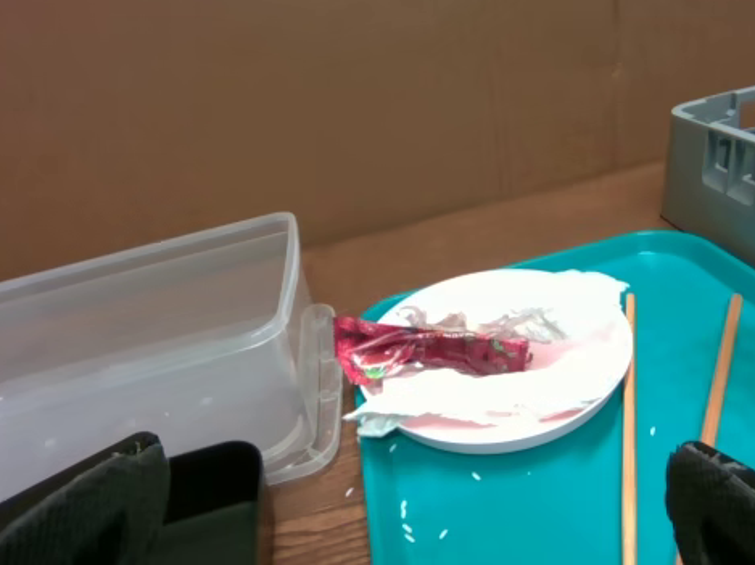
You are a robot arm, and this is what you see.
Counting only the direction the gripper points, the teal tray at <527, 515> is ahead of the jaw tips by 4.6 inches.
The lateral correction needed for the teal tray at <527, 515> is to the right.
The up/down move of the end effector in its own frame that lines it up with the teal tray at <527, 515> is 6.1 inches down.
